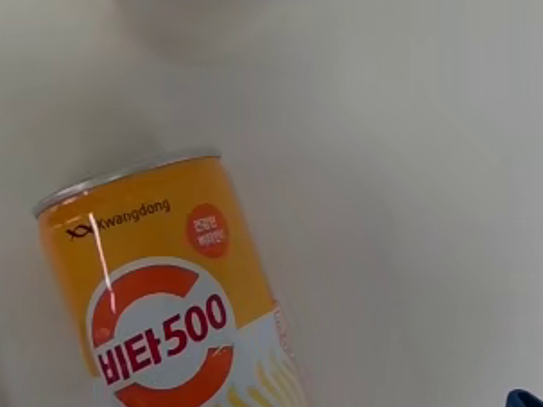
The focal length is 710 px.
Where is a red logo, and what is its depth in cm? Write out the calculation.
Location: (156, 339)
Endpoints: (97, 361), (232, 316)
Apparent size = √((232 - 97)² + (361 - 316)²) = 142 px
True size ≈ 3.3 cm
Depth = focal length × true size / apparent size = 710 × 3.3 / 142 = 16.5 cm
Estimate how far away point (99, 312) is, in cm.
16.4
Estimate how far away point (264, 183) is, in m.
0.22
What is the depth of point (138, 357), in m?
0.16
